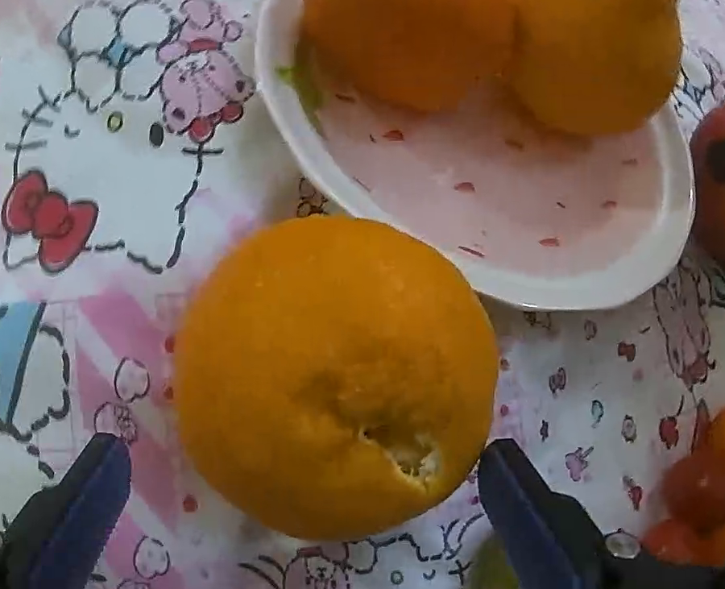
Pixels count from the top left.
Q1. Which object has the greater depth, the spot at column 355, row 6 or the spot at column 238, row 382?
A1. Checking the spot at column 355, row 6 against the spot at column 238, row 382, the farther from the camera turns out to be the spot at column 355, row 6.

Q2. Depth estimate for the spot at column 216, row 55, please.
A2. Looking through the camera, the spot at column 216, row 55 is about 18.1 centimeters away.

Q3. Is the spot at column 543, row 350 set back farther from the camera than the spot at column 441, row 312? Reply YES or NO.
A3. YES.

